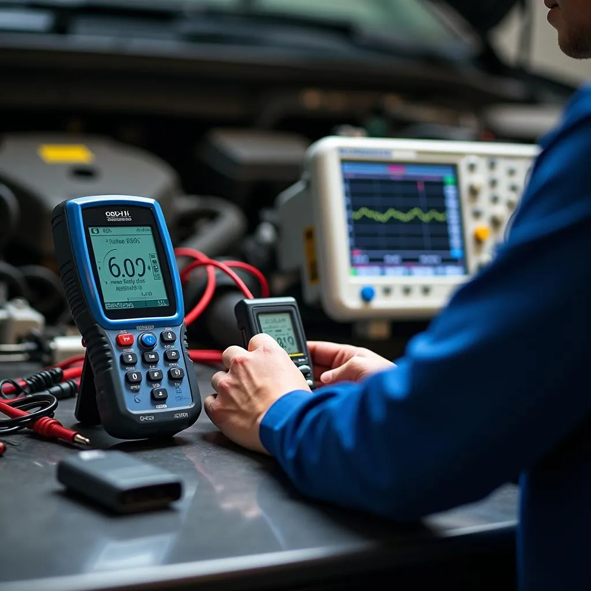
(1) Compute the real length of the digital multimeter at (126, 316). I need it in cm.
Solution: 19.8 cm
(2) If you measured from the camera, would the black protective casing or the digital multimeter at (126, 316) be closer?
Solution: the black protective casing
(3) How much is the width of the oscilloscope screen, in cm?
Solution: 15.6 cm
(4) Does the digital multimeter at (126, 316) measure wider than 6.7 cm across? True or false?
Solution: true
